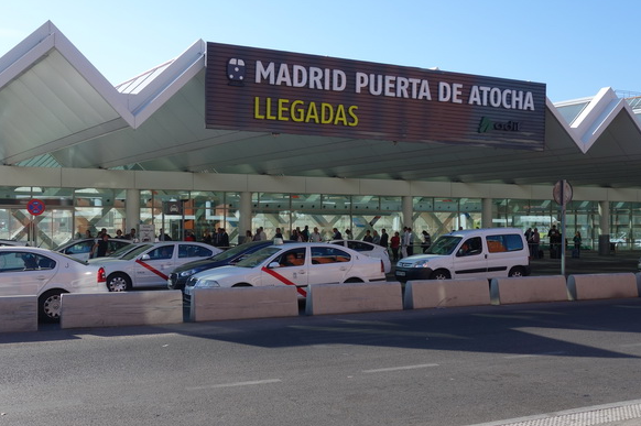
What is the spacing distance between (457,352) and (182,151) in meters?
16.2

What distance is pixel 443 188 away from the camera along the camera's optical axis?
37846 millimetres

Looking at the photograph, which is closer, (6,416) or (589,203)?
(6,416)

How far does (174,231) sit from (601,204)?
2629cm

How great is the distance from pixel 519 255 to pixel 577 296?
341 centimetres

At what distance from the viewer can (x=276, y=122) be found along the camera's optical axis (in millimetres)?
19176

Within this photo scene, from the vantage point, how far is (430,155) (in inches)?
1062

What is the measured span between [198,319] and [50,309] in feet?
9.24

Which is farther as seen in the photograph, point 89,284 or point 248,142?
point 248,142

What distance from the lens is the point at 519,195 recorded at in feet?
134

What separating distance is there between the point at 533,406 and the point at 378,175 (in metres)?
27.7

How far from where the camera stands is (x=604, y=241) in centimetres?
4365

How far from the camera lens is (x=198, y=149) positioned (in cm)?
2438

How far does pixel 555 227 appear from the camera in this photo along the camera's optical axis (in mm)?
42200

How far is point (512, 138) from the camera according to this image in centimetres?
2279

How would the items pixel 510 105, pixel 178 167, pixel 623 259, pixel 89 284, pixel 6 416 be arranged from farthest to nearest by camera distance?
pixel 623 259 → pixel 178 167 → pixel 510 105 → pixel 89 284 → pixel 6 416

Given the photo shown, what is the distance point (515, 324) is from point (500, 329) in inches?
33.8

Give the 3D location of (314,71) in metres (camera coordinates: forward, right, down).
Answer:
(19.53, -0.15, -3.67)

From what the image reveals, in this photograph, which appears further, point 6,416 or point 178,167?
point 178,167

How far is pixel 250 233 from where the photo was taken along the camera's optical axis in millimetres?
31487

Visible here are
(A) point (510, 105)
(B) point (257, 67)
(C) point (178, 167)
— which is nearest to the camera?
(B) point (257, 67)

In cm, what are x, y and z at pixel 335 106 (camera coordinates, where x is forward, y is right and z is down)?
(1987, 40, -282)

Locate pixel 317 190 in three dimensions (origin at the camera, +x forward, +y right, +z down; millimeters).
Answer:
(34714, -118, -1014)
